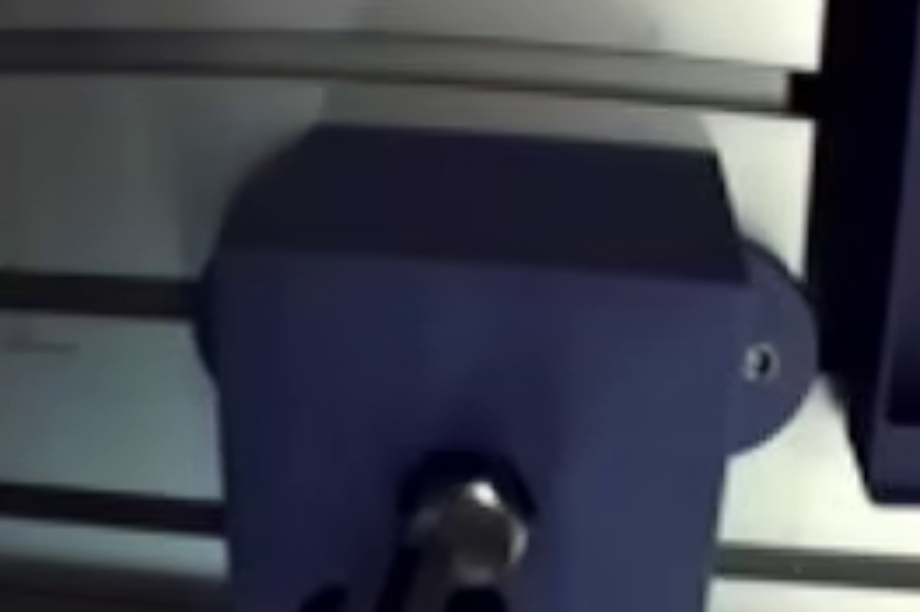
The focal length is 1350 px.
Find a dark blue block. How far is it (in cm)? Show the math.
Pixel: (477, 285)
Edge pixels: (222, 393), (724, 437)
Span in pixels = sqrt((724 - 222)**2 + (437 - 393)**2) = 504 px
True span ~ 7.2 cm
Depth = focal length * true span / span in pixels = 1350 * 7.2 / 504 = 19.3 cm
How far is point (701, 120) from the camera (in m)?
0.238
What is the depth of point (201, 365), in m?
0.258
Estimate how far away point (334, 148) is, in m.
0.221
